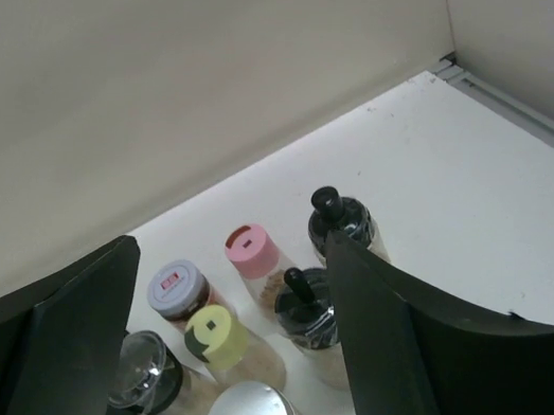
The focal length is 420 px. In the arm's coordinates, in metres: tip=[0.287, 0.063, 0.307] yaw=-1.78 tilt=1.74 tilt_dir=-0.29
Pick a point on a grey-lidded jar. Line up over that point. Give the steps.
Grey-lidded jar: at (250, 412)
Spot straight below the gripper: below the image
Error right in the image ~ -0.063 m
Error up in the image ~ 0.005 m
Image right, in the arm's axes = (cos(yaw), sin(yaw)) = (cos(-1.78), sin(-1.78)) = (-0.208, -0.978)
Image up, in the arm's axes = (-sin(yaw), cos(yaw)) = (0.978, -0.208)
Move = error right * image right + error up * image up = -0.063 * (-0.208, -0.978) + 0.005 * (0.978, -0.208) = (0.018, 0.061) m
Goal = tip + move = (0.287, 0.063) + (0.018, 0.061) = (0.305, 0.124) m
Distance to move = sqrt(0.018**2 + 0.061**2) = 0.064 m
Lined up before the move (within 0.02 m)? 0.064 >= 0.02, so no
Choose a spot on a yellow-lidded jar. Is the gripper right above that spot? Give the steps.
Yellow-lidded jar: at (236, 355)
Spot straight below the gripper: below the image
Error right in the image ~ -0.106 m
Error up in the image ~ 0.083 m
Image right, in the arm's axes = (cos(yaw), sin(yaw)) = (cos(-1.78), sin(-1.78)) = (-0.208, -0.978)
Image up, in the arm's axes = (-sin(yaw), cos(yaw)) = (0.978, -0.208)
Move = error right * image right + error up * image up = -0.106 * (-0.208, -0.978) + 0.083 * (0.978, -0.208) = (0.103, 0.086) m
Goal = tip + move = (0.287, 0.063) + (0.103, 0.086) = (0.390, 0.149) m
Distance to move = sqrt(0.103**2 + 0.086**2) = 0.134 m
Lined up (within 0.02 m)? 0.134 >= 0.02, so no
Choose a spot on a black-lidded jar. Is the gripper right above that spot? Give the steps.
Black-lidded jar: at (338, 212)
Spot straight below the gripper: below the image
Error right in the image ~ 0.014 m
Error up in the image ~ 0.164 m
Image right, in the arm's axes = (cos(yaw), sin(yaw)) = (cos(-1.78), sin(-1.78)) = (-0.208, -0.978)
Image up, in the arm's axes = (-sin(yaw), cos(yaw)) = (0.978, -0.208)
Move = error right * image right + error up * image up = 0.014 * (-0.208, -0.978) + 0.164 * (0.978, -0.208) = (0.157, -0.048) m
Goal = tip + move = (0.287, 0.063) + (0.157, -0.048) = (0.444, 0.015) m
Distance to move = sqrt(0.157**2 + (-0.048)**2) = 0.164 m
Lined up (within 0.02 m)? 0.164 >= 0.02, so no
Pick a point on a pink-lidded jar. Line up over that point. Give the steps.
Pink-lidded jar: at (253, 253)
Spot straight below the gripper: below the image
Error right in the image ~ -0.076 m
Error up in the image ~ 0.167 m
Image right, in the arm's axes = (cos(yaw), sin(yaw)) = (cos(-1.78), sin(-1.78)) = (-0.208, -0.978)
Image up, in the arm's axes = (-sin(yaw), cos(yaw)) = (0.978, -0.208)
Move = error right * image right + error up * image up = -0.076 * (-0.208, -0.978) + 0.167 * (0.978, -0.208) = (0.179, 0.040) m
Goal = tip + move = (0.287, 0.063) + (0.179, 0.040) = (0.466, 0.103) m
Distance to move = sqrt(0.179**2 + 0.040**2) = 0.183 m
Lined up before the move (within 0.02 m)? 0.183 >= 0.02, so no
